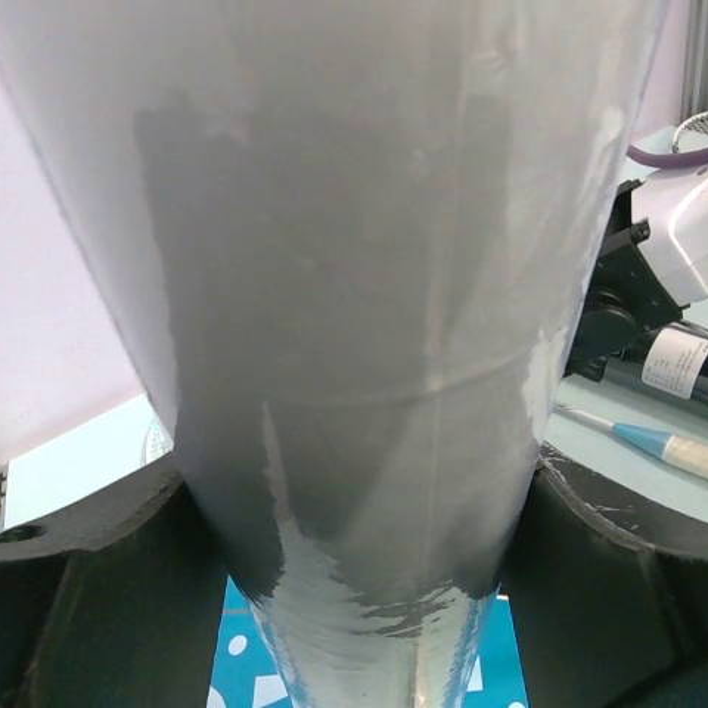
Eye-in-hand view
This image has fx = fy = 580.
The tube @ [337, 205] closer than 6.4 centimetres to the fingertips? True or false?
false

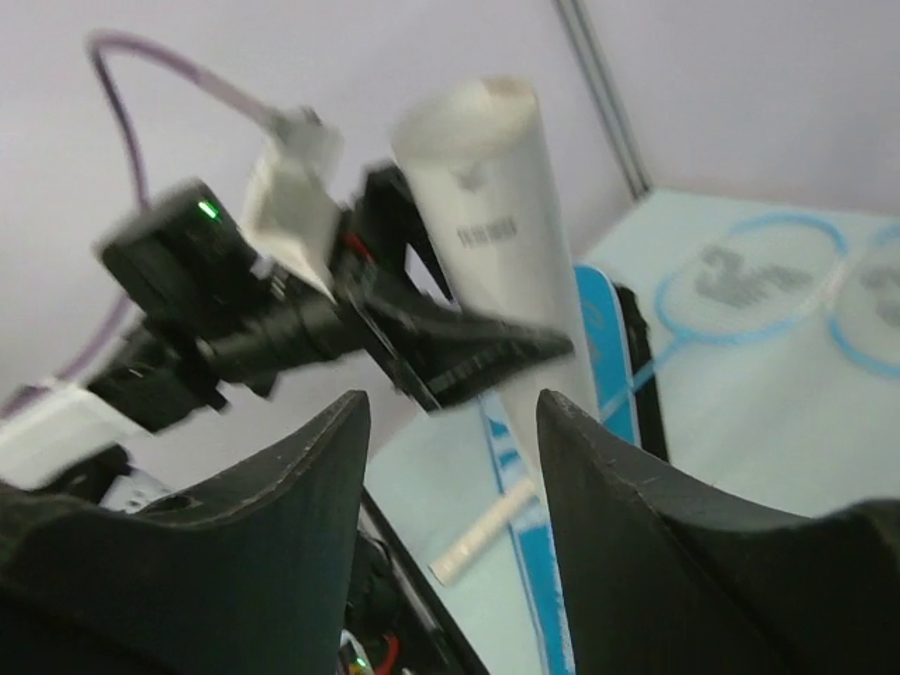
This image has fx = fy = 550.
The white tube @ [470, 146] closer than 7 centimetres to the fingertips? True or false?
false

